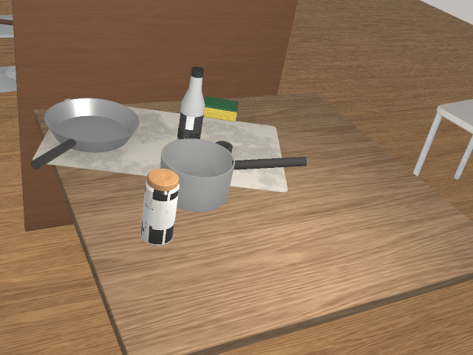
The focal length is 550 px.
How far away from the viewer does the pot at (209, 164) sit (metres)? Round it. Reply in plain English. I'd say 1.4 m.
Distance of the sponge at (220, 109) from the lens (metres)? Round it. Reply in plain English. About 1.6 m.
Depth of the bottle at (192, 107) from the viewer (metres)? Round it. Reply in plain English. 1.4 m or so.
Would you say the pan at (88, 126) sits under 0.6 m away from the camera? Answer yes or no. no
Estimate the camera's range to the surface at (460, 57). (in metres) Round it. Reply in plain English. It's roughly 4.7 m from the lens.
